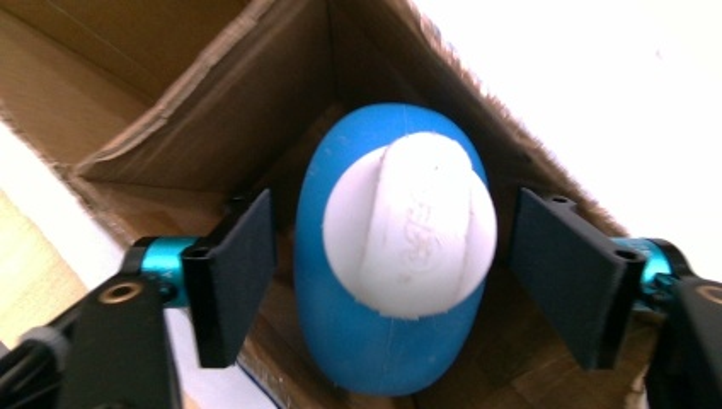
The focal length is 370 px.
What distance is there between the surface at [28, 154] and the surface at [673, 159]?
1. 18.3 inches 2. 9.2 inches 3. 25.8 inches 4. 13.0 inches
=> 1. 18.3 inches
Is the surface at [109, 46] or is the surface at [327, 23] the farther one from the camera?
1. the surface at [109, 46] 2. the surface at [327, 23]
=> 1. the surface at [109, 46]
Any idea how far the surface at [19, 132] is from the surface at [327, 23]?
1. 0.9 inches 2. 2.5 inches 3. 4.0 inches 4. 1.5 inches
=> 3. 4.0 inches
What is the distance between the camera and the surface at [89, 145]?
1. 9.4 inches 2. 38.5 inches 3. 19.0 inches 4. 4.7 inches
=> 4. 4.7 inches
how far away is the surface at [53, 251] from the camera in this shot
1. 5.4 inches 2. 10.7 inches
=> 2. 10.7 inches
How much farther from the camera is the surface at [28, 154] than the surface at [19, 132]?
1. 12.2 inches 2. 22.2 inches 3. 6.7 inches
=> 3. 6.7 inches
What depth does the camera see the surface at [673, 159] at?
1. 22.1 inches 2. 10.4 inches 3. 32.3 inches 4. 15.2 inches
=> 2. 10.4 inches
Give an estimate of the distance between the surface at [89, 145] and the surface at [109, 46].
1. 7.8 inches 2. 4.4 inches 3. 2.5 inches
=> 2. 4.4 inches
